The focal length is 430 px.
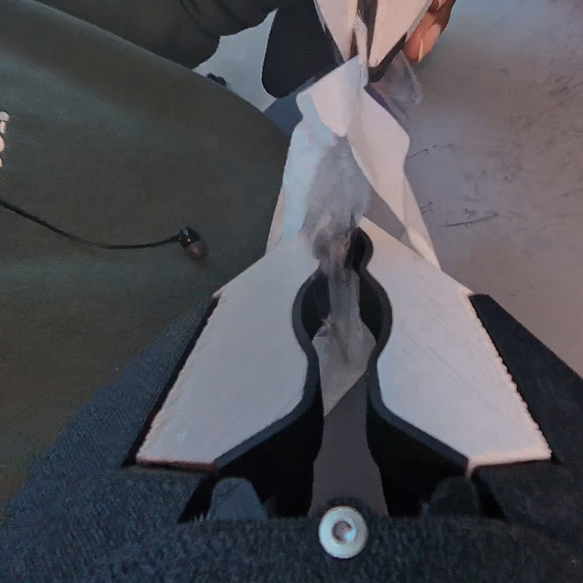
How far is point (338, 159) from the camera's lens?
0.332 feet

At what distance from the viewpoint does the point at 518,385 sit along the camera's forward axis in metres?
0.07

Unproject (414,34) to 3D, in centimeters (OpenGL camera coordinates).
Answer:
(4.7, 9.6, -14.5)

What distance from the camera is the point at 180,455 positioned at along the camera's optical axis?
6.9cm

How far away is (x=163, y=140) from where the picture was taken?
0.981 ft

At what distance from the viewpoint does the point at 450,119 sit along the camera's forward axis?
228mm

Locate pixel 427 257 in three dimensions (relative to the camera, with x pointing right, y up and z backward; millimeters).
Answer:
(43, 11, -127)

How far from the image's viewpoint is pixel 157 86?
313 millimetres

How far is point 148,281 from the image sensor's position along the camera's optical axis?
261 mm

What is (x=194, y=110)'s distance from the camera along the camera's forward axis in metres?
0.32

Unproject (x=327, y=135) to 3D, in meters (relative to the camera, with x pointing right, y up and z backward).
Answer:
(0.010, 0.038, -0.098)

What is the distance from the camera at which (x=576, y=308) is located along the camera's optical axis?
0.511 feet
